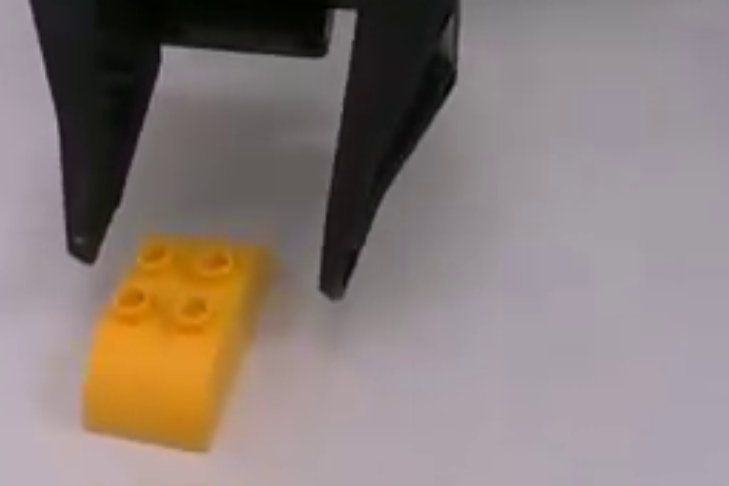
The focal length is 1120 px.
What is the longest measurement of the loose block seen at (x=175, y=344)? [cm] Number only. 5.4
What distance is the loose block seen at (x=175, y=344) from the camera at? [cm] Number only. 26.3
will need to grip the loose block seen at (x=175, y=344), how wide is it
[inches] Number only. 1.5
